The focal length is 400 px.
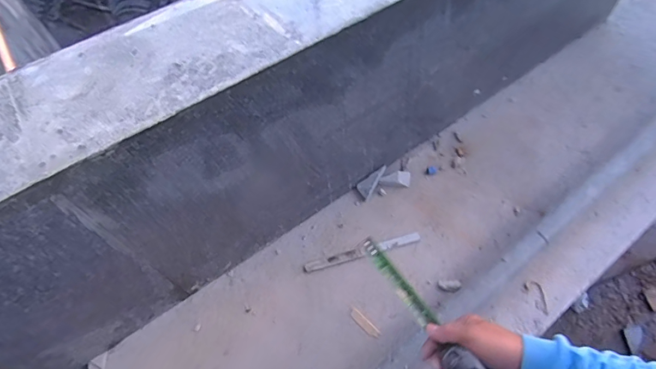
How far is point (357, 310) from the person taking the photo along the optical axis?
731mm

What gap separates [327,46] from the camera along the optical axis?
53.1 cm

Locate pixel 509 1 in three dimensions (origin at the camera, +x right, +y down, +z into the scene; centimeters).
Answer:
(35.6, -35.8, 75.1)

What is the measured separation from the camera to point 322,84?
0.572 metres

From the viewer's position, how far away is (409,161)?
0.881 m

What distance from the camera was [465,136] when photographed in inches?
35.55

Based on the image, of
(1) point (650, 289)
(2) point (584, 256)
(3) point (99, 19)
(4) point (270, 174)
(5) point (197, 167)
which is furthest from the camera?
(3) point (99, 19)

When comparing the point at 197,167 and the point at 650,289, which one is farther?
the point at 650,289

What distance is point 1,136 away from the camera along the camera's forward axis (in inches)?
18.57

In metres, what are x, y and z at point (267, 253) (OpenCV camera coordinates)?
(-0.120, 0.138, 0.810)

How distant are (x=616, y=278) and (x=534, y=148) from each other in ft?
3.121

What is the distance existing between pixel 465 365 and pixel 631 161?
2.139 feet

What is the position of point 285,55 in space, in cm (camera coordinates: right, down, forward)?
(-5.3, -16.3, 50.3)

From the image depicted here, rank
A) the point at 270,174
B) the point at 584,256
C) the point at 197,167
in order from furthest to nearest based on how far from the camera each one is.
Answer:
the point at 584,256 → the point at 270,174 → the point at 197,167

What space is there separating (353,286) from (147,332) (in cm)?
38.8

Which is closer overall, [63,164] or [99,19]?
[63,164]

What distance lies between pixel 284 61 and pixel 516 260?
0.517 m

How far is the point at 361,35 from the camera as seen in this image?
21.83 inches

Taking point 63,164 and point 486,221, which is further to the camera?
point 486,221

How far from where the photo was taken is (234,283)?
0.780 metres

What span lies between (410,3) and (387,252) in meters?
0.445

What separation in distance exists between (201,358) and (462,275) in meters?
0.498

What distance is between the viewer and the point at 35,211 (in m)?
0.455
